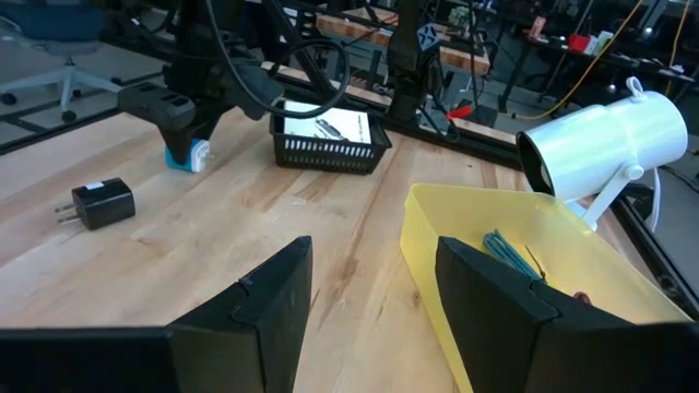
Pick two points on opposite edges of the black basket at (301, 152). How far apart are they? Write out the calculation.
True size ~ 14.7 cm
Edge pixels: (274, 145), (391, 144)
Apparent size = sqrt((391 - 274)**2 + (145 - 144)**2) = 117 px
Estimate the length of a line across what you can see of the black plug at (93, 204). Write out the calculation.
True size ~ 3.8 cm
Edge pixels: (88, 184), (100, 226)
Apparent size = sqrt((100 - 88)**2 + (226 - 184)**2) = 44 px
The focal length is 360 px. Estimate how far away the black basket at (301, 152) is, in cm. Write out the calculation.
Depth = focal length * true size / apparent size = 360 * 14.7 / 117 = 45.2 cm
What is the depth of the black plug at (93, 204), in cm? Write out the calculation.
Depth = focal length * true size / apparent size = 360 * 3.8 / 44 = 31.1 cm
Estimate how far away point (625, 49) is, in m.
3.469
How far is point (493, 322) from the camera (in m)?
0.072
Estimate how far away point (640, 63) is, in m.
3.370
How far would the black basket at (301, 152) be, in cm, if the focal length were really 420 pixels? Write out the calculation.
Depth = focal length * true size / apparent size = 420 * 14.7 / 117 = 52.8 cm
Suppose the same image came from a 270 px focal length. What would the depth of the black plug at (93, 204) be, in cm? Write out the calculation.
Depth = focal length * true size / apparent size = 270 * 3.8 / 44 = 23.3 cm
